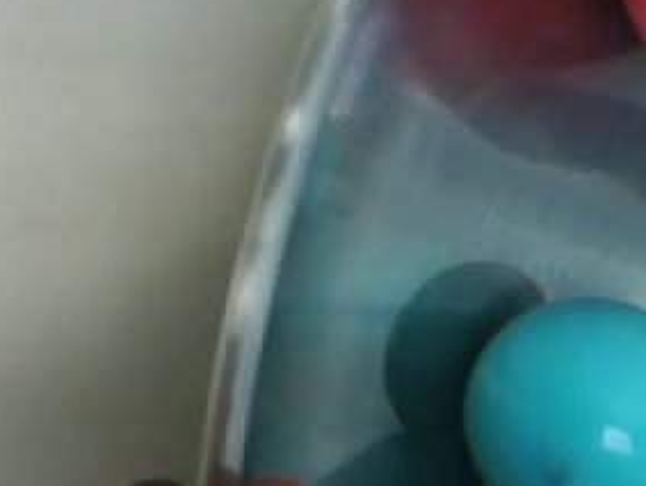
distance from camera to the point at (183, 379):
6.9 inches.
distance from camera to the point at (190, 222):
6.7 inches.
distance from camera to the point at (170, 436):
6.8 inches.
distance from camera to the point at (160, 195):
6.6 inches.
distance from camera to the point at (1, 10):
5.8 inches.
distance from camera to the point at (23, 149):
6.0 inches.
